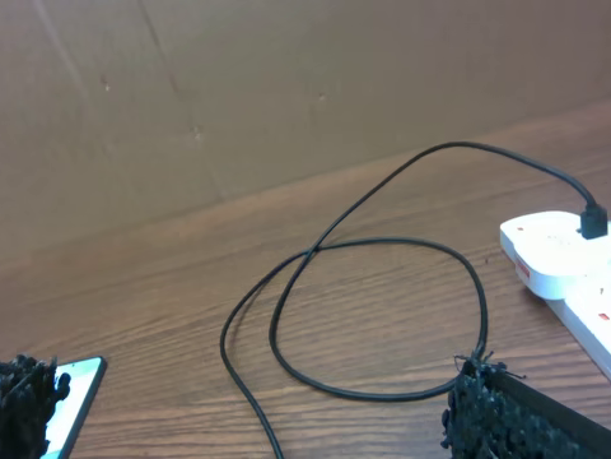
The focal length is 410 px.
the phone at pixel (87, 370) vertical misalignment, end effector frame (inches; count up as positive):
-9
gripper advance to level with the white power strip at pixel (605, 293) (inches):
7
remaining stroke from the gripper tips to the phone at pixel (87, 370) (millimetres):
250
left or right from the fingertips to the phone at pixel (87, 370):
left
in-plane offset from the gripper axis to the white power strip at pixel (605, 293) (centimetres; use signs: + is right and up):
(24, -9)
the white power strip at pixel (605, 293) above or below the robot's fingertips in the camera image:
above
